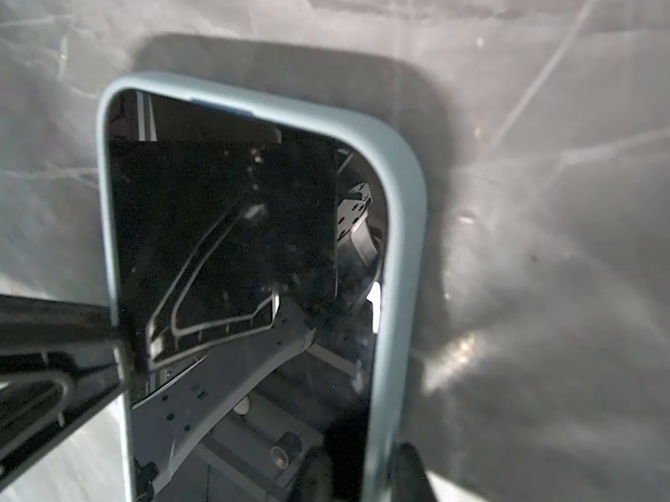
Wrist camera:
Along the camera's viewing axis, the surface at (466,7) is 7 centimeters out.
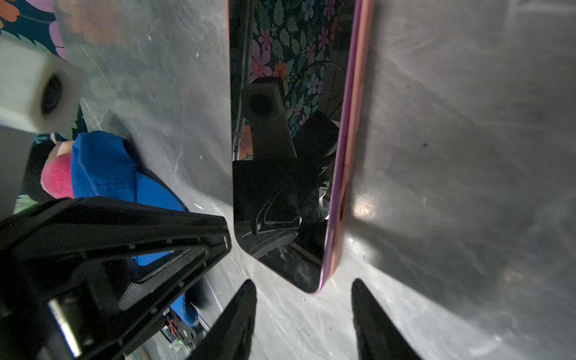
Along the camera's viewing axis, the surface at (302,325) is 15 centimeters out.
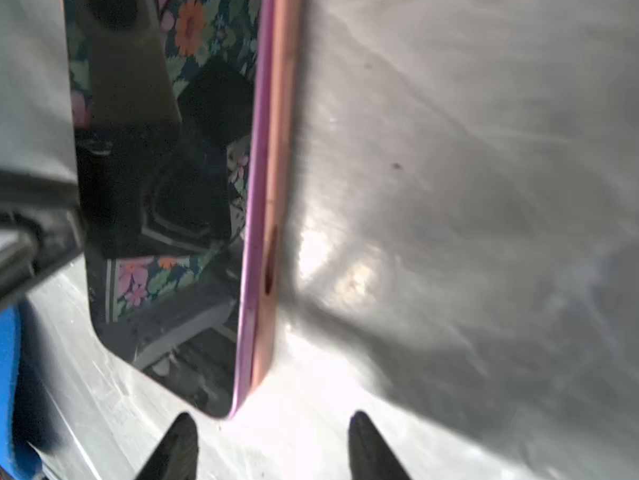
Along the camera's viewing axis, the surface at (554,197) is 8 centimeters out.
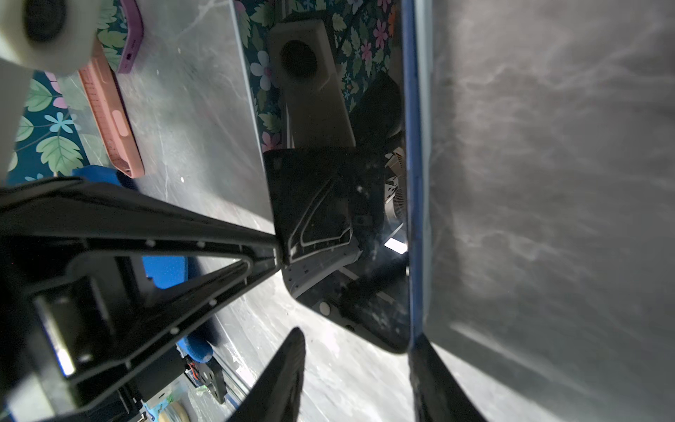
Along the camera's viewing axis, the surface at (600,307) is 6 centimeters out.
